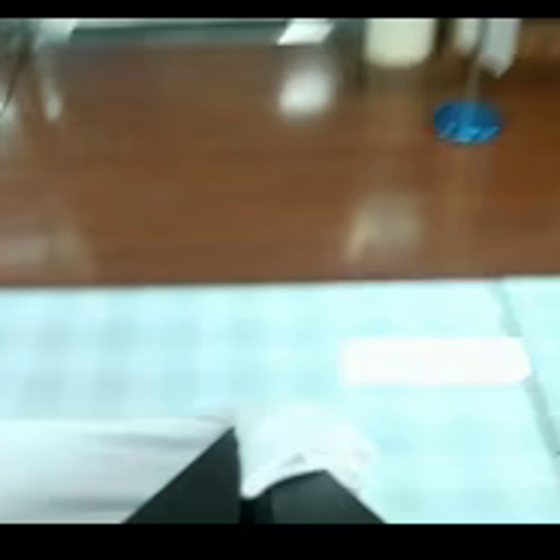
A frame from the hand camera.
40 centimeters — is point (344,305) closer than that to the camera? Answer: nope
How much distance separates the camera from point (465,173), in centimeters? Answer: 105.3 centimeters
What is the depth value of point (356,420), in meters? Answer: 0.755 meters
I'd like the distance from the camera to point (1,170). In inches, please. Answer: 41.2 inches
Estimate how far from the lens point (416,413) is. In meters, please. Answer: 0.760 meters
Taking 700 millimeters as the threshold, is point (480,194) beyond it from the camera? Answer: yep
